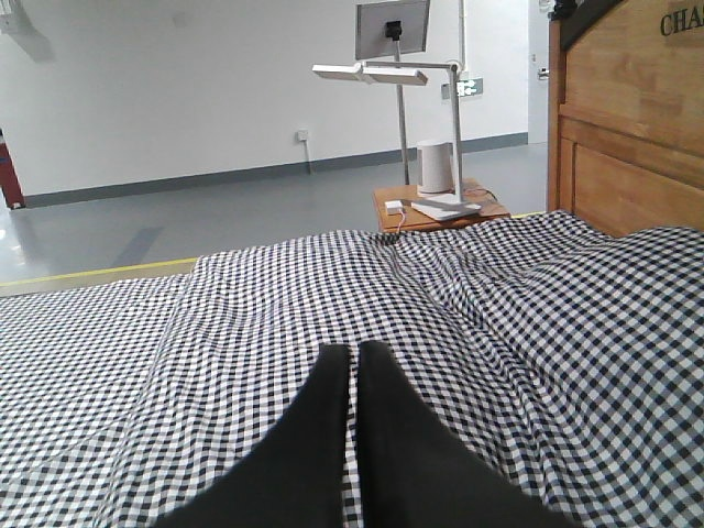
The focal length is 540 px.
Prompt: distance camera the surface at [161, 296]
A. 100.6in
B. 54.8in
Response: B. 54.8in

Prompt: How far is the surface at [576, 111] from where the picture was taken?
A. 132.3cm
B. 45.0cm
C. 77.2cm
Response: A. 132.3cm

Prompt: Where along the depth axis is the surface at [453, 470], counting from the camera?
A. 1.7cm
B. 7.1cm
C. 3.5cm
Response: B. 7.1cm

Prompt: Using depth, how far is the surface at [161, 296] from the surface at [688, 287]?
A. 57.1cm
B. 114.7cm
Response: B. 114.7cm

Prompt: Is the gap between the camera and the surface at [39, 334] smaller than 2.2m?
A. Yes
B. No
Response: A. Yes

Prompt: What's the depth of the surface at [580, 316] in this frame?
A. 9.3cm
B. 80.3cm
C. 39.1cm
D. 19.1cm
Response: B. 80.3cm

